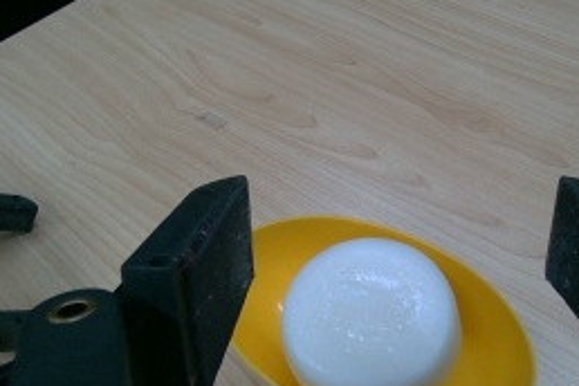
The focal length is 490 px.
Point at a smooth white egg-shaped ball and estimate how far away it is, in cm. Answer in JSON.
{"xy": [369, 313], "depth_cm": 17.1}
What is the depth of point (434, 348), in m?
0.16
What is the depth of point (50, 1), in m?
0.66
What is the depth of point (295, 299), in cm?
17.7
